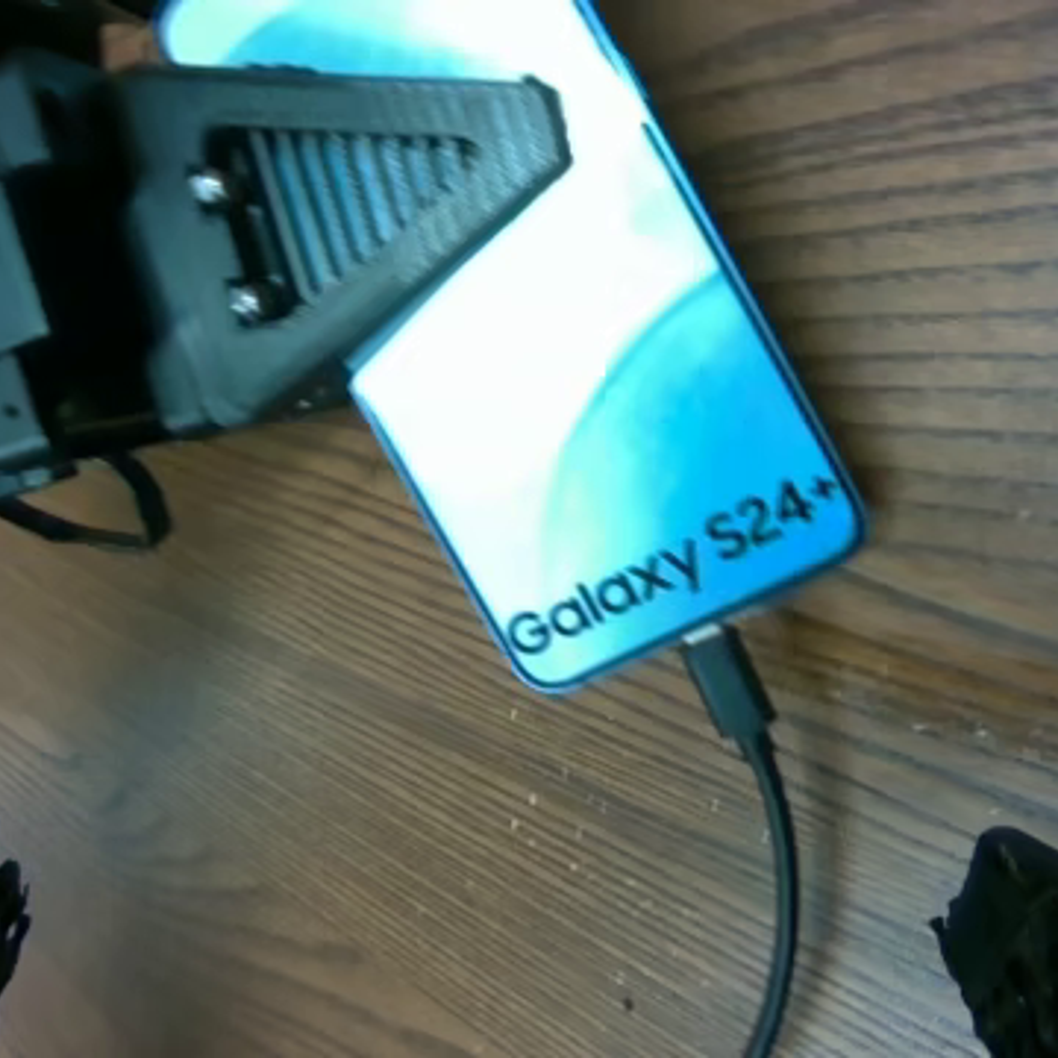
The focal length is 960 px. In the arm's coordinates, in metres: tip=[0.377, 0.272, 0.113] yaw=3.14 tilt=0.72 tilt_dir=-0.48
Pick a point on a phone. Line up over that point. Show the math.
Phone: at (580, 395)
Going straight down, the gripper lands at: (878, 645)
Offset right in the picture ≈ -0.046 m
Offset up in the picture ≈ 0.049 m
Picture right, in the arm's axes = (cos(yaw), sin(yaw)) = (cos(3.14), sin(3.14)) = (-1.000, 0.002)
Picture up, in the arm's axes = (-sin(yaw), cos(yaw)) = (-0.002, -1.000)
Move = offset right * picture right + offset up * picture up = -0.046 * (-1.000, 0.002) + 0.049 * (-0.002, -1.000) = (0.046, -0.049) m
Goal = tip + move = (0.377, 0.272) + (0.046, -0.049) = (0.423, 0.223) m
Length of the move = sqrt(0.046^2 + (-0.049)^2) = 0.067 m
Lined up before moving (within 0.02 m)? 0.067 >= 0.02, so no
